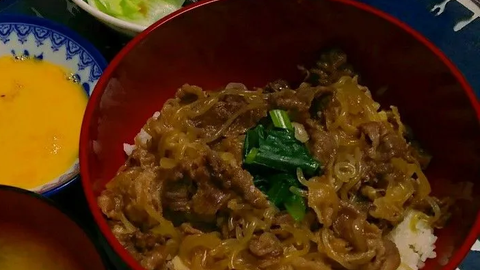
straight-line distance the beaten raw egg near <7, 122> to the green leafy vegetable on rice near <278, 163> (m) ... 0.129
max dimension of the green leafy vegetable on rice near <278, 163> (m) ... 0.045
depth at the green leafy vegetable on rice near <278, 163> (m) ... 0.365
